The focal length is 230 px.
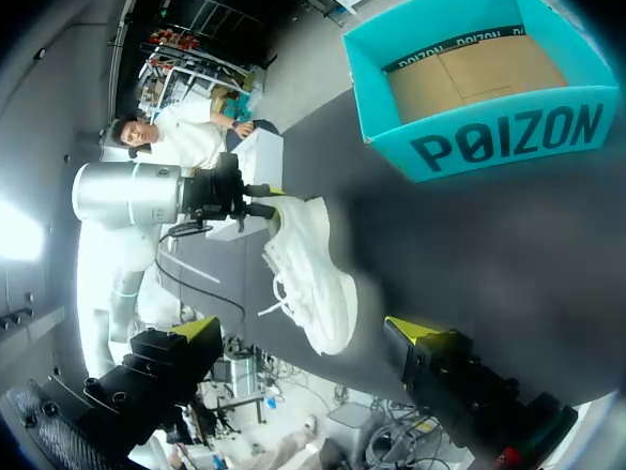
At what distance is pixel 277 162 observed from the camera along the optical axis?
66.1 centimetres

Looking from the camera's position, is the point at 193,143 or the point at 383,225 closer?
the point at 383,225

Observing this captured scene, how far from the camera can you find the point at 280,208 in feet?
1.226

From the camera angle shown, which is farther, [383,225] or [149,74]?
[149,74]

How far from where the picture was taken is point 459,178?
30.2cm

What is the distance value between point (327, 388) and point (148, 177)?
1.625 m

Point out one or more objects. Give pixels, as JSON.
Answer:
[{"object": "teal shoebox", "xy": [505, 140]}]

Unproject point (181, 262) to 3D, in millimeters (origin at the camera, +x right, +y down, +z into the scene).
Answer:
(-1063, 222, 1603)

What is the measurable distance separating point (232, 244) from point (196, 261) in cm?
57.1

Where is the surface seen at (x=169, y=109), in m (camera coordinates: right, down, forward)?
(-0.885, -0.791, 1.044)

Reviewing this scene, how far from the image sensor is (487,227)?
0.867 ft

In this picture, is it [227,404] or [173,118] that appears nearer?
[173,118]

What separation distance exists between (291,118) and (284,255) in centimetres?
217.1

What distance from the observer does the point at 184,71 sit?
85.69 inches

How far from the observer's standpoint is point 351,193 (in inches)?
18.28

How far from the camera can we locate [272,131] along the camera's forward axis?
4.085ft

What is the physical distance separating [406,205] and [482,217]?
0.139 metres

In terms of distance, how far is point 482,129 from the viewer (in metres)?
0.185
